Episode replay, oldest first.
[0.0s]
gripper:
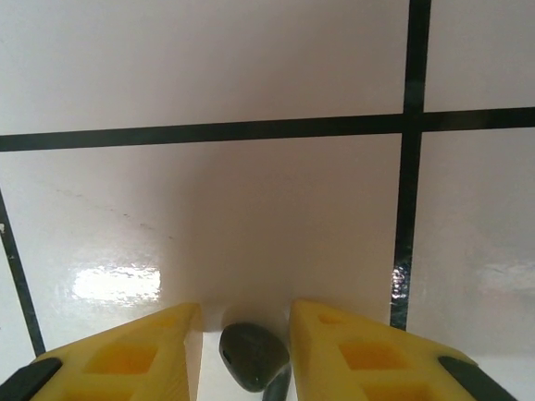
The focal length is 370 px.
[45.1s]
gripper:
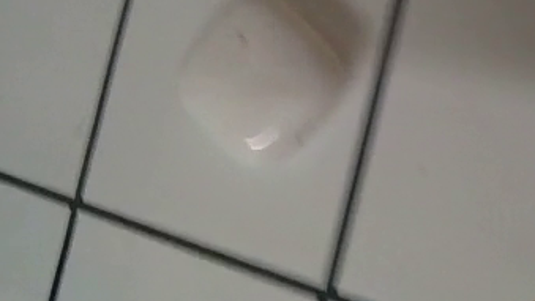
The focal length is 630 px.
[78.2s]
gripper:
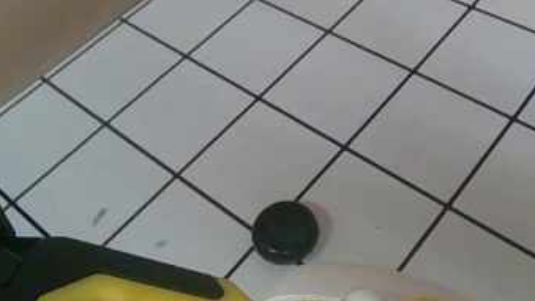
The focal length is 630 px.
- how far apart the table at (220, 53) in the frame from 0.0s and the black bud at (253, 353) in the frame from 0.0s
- 6.9 cm
